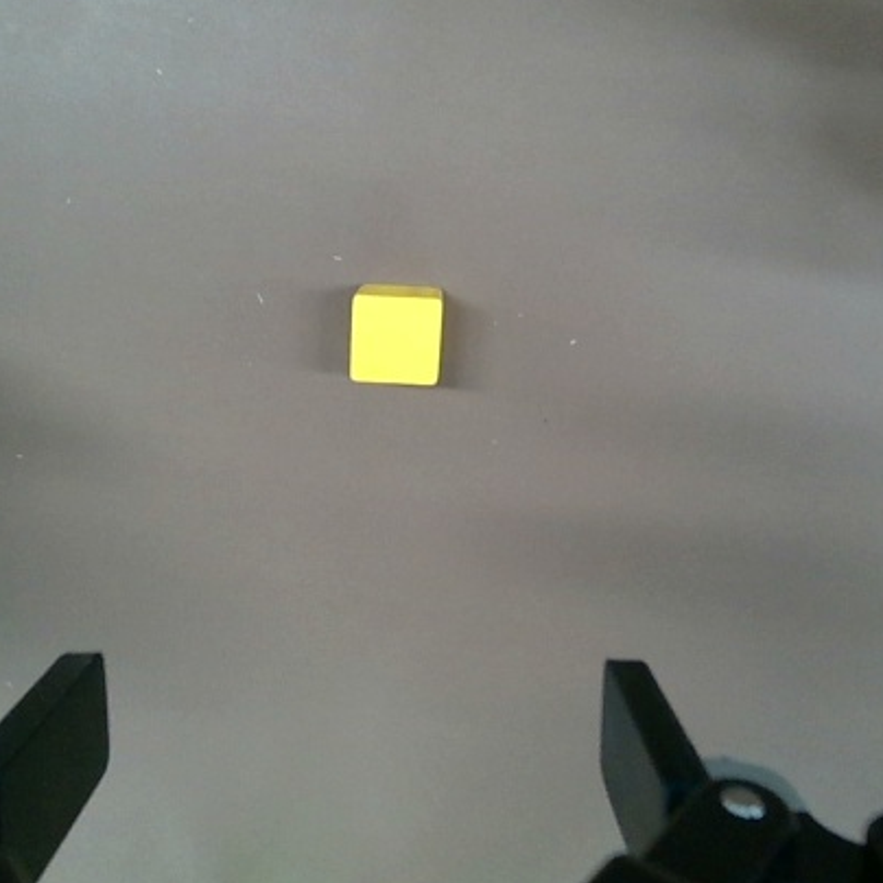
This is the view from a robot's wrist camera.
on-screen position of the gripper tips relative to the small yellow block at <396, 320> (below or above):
below
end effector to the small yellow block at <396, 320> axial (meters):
0.316
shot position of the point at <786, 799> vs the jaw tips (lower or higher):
lower
